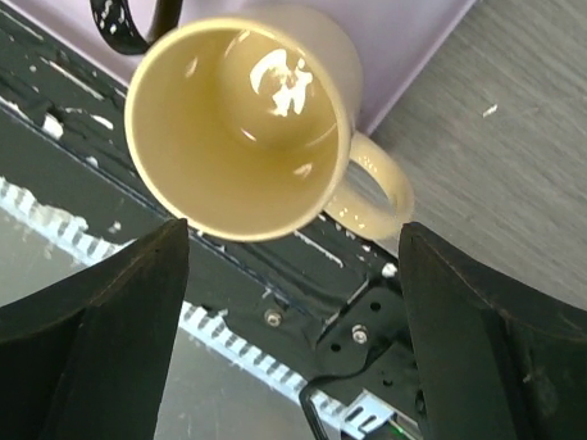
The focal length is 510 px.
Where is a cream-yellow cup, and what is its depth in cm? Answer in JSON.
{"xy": [242, 109], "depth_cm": 23.9}
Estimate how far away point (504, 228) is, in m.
0.273
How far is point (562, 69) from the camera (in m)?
0.239
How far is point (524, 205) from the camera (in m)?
0.266
